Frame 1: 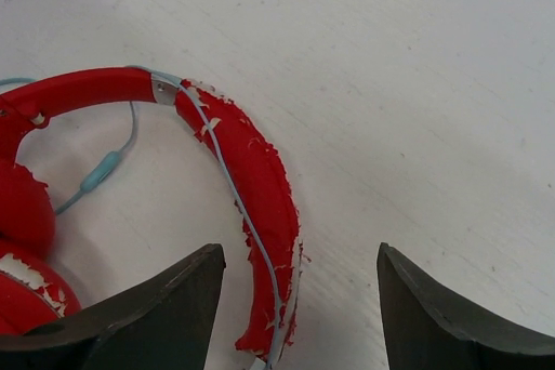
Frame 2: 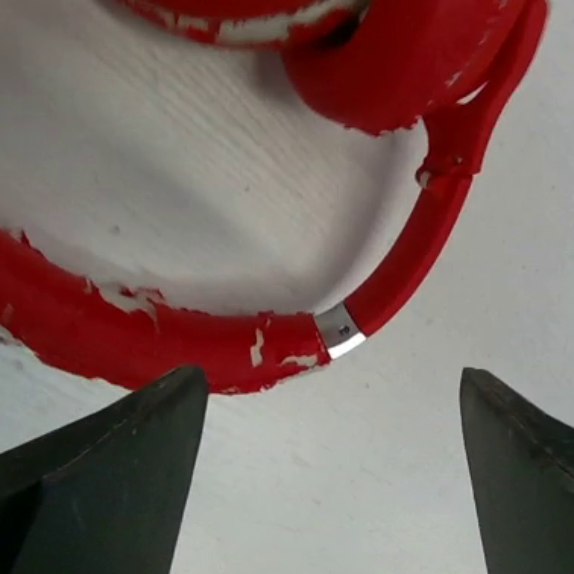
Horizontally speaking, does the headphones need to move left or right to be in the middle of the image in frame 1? right
